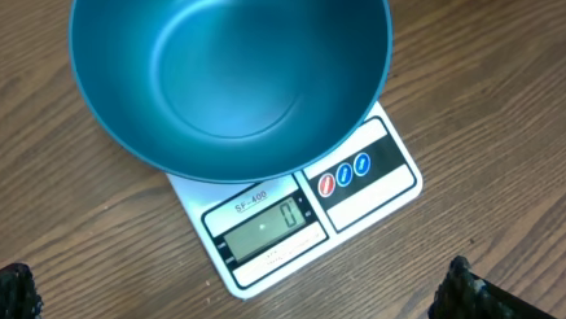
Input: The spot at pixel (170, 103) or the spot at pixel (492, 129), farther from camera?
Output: spot at pixel (492, 129)
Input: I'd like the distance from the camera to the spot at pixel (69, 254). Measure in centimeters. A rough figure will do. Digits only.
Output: 28
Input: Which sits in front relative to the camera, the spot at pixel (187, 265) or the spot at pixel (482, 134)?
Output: spot at pixel (187, 265)
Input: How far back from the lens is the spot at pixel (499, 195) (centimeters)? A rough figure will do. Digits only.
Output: 32
